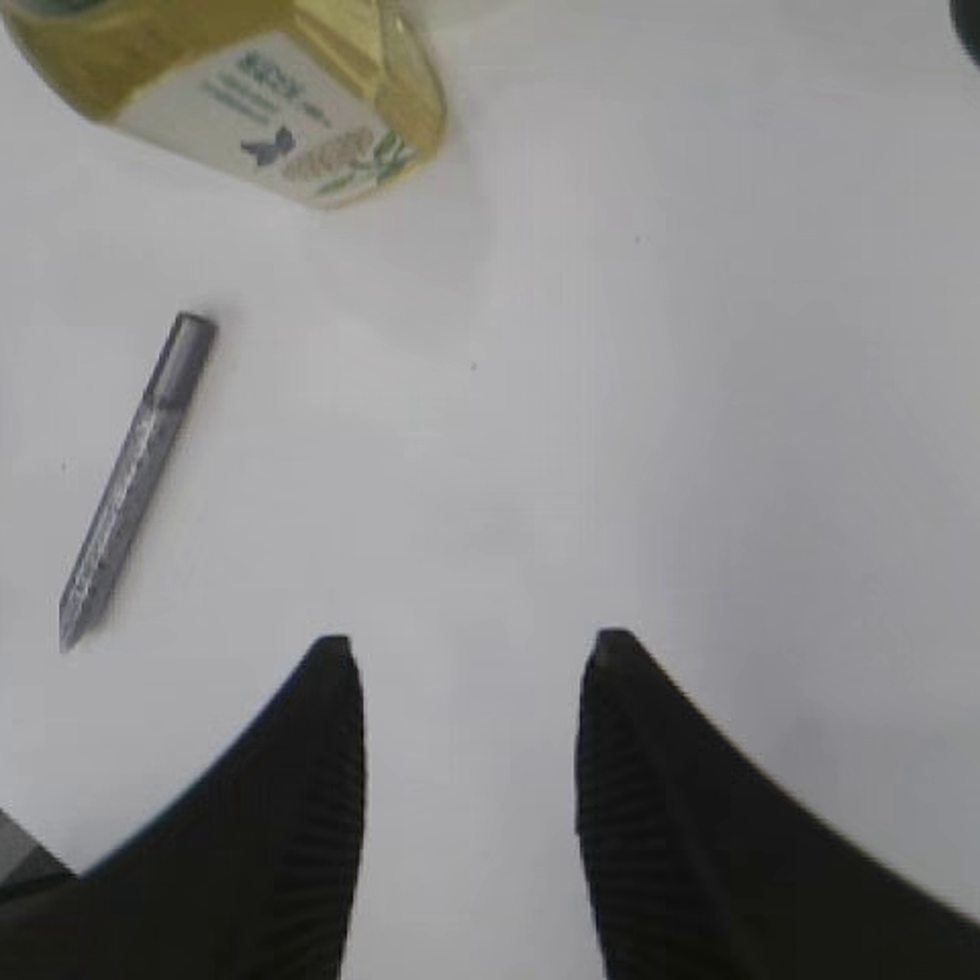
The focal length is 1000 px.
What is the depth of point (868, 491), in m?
0.29
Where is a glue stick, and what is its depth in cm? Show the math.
Location: (133, 480)
Opposite edges: (66, 649), (201, 314)
Span in the image = √((201 - 66)² + (649 - 314)²) = 361 px
Real span ≈ 12.9 cm
Distance from the camera = focal length × real span / span in the image = 1000 × 12.9 / 361 = 35.7 cm
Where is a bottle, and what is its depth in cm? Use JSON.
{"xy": [256, 84], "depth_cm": 22.4}
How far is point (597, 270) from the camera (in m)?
0.31
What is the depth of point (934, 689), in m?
0.29
